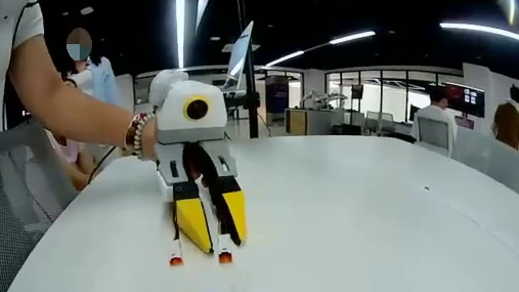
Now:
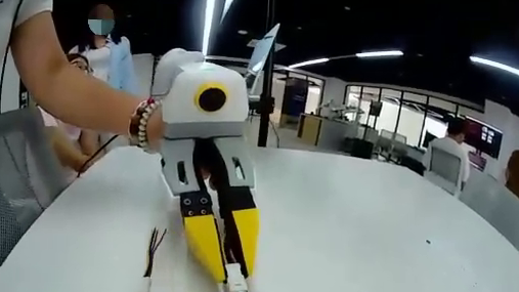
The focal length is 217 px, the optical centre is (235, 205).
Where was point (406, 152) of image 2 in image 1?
[394, 129]
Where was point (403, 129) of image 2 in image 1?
[388, 107]
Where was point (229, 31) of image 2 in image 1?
[203, 39]
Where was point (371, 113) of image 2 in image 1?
[353, 97]
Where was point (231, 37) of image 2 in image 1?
[206, 45]
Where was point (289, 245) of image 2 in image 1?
[293, 205]
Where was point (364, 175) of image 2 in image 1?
[354, 149]
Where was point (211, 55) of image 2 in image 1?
[188, 67]
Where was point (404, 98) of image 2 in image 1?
[384, 77]
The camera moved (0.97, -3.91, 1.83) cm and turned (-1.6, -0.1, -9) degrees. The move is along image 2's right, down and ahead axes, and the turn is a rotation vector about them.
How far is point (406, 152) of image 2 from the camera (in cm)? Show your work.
Same point in image 1: (394, 129)
Lens distortion: too large to triangulate
Depth by eye ≈ 350.7 cm
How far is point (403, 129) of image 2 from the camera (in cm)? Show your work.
Same point in image 1: (388, 107)
Lens distortion: too large to triangulate
Depth by eye ≈ 412.3 cm
